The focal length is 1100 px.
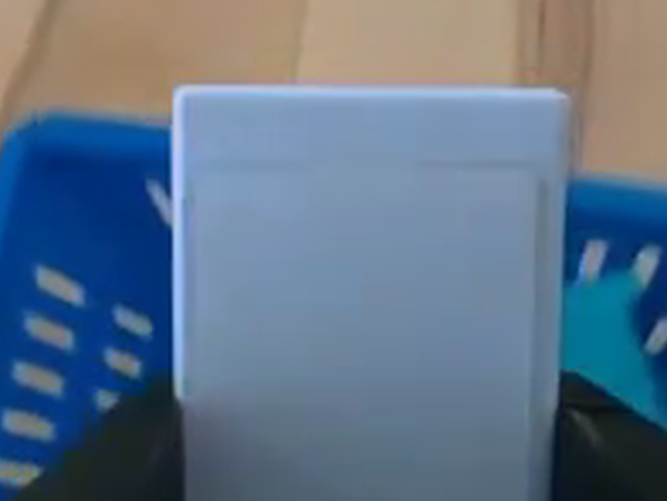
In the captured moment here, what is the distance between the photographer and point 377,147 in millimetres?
98

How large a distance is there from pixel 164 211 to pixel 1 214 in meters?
0.025

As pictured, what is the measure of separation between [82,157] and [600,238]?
0.233 ft

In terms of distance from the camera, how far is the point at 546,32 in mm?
209

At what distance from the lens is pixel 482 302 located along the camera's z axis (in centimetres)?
9.9

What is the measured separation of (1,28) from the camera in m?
0.222

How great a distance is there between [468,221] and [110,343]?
0.305 feet

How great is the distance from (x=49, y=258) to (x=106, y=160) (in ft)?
0.060

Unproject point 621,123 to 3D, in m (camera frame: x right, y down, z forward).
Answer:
(0.052, -0.023, 0.203)

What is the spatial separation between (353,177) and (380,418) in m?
0.022

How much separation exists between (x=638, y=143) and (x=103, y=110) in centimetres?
10.2

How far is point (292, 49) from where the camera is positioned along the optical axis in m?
0.213

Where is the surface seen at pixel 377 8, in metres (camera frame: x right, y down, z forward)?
(0.008, -0.047, 0.214)

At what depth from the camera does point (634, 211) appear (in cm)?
14.1

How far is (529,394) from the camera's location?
0.099 m

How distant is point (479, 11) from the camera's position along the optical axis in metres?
0.211

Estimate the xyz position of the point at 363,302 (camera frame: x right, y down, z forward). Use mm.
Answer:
(3, 5, 99)

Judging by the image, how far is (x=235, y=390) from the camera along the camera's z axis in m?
0.101
